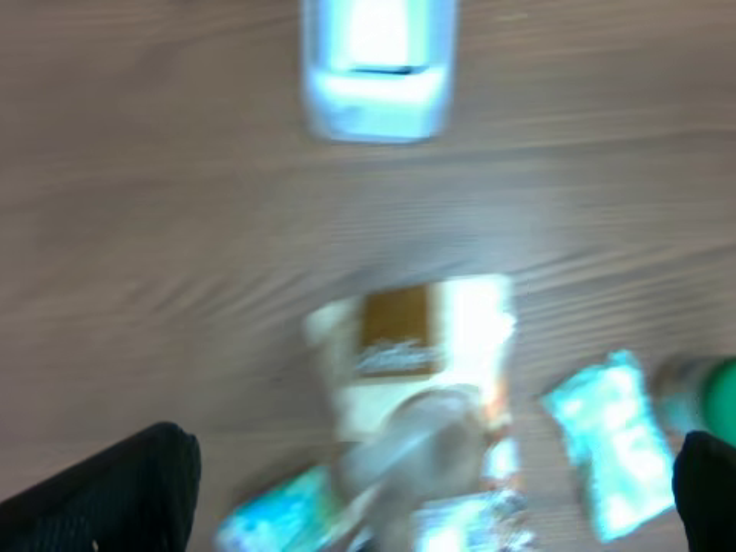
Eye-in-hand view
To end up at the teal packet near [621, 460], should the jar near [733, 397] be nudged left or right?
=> left
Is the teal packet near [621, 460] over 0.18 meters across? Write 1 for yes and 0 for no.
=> 0
